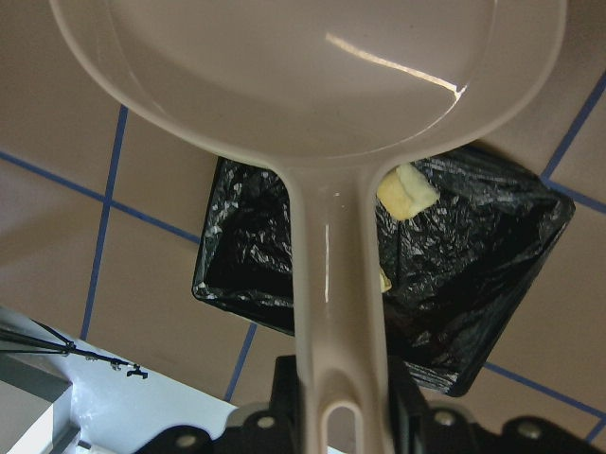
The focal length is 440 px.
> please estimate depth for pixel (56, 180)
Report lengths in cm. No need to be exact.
58 cm
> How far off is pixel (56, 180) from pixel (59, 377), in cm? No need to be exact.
157 cm
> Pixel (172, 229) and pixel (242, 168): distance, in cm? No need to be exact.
15 cm
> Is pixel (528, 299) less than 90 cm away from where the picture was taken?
Yes
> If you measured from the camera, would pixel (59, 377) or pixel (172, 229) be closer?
Pixel (172, 229)
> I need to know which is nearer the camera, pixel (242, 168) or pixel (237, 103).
Pixel (237, 103)
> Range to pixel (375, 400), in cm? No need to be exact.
13 cm
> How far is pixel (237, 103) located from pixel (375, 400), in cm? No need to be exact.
15 cm
